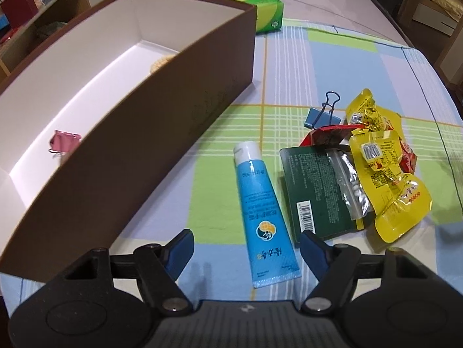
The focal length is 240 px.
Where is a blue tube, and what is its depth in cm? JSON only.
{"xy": [274, 264], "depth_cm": 21.2}
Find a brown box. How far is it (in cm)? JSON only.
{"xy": [87, 82], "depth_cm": 31.9}
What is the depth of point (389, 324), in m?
0.046
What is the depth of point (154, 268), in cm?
7.9
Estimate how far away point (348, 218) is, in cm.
22.3
